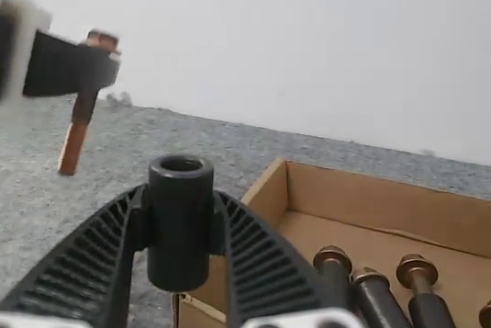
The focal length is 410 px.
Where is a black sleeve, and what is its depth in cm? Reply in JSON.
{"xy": [180, 232], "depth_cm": 11.2}
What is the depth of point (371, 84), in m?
0.398
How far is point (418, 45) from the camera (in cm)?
37.1
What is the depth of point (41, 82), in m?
0.134
